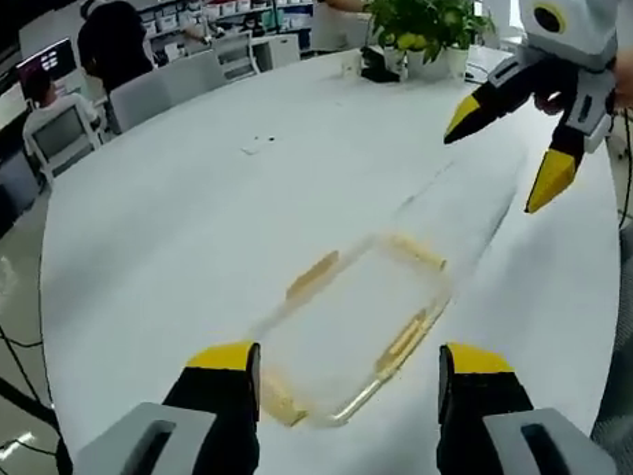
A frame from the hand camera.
The estimated depth of the point at (x=370, y=272) from the camera is 27 centimeters.
Of the point at (x=272, y=87) and the point at (x=165, y=326), the shallower in depth is the point at (x=165, y=326).
Measured from the camera, the point at (x=231, y=69) is 261 centimeters away.
The camera sees the point at (x=311, y=398) at a depth of 20 centimeters.
Between the point at (x=165, y=326) and the point at (x=370, y=272), the distance is 21 centimeters.
Relative to the camera, the point at (x=267, y=297) sits at a depth of 27 centimeters.
As the crow flies, the point at (x=231, y=69) to the point at (x=311, y=398) is 319 centimeters.
The z-distance from the camera to the point at (x=518, y=232) is 28 centimeters.
